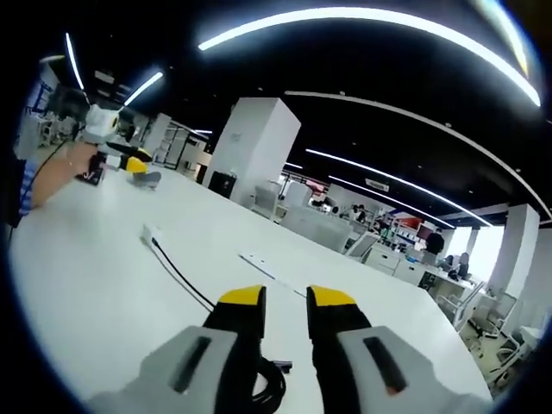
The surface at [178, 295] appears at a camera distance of two hundred seventeen millimetres.
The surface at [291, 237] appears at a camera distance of nine hundred ten millimetres.
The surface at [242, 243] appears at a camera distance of five hundred sixty-one millimetres.
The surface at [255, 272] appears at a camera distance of four hundred seven millimetres.
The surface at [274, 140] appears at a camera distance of three thousand two hundred eighty-eight millimetres.
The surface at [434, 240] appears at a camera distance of three thousand three hundred ninety-eight millimetres.
